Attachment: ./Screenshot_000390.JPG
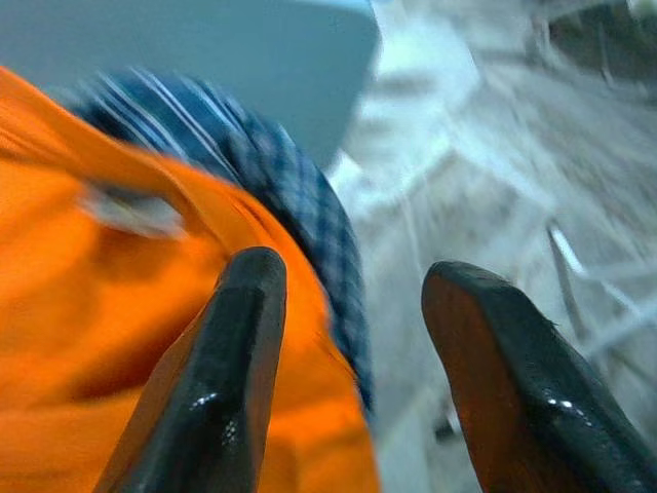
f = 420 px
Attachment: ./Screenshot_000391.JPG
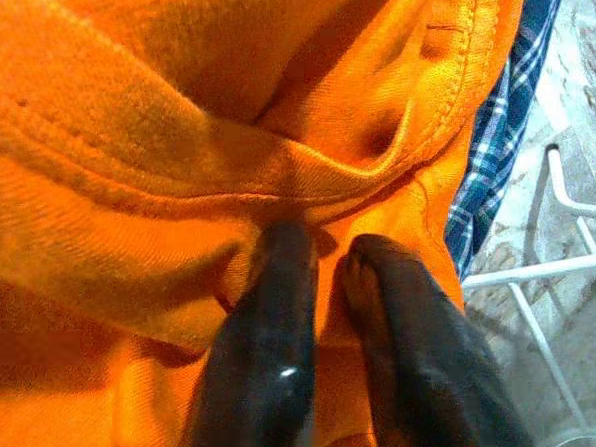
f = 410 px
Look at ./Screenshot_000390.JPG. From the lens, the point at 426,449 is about 74.6 cm away.
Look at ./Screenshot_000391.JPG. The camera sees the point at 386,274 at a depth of 7.3 cm.
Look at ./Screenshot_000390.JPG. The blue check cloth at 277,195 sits 18.9 cm from the camera.
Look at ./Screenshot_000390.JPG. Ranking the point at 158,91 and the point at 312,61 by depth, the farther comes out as the point at 312,61.
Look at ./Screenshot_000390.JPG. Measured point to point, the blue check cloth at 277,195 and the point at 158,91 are 7.2 cm apart.
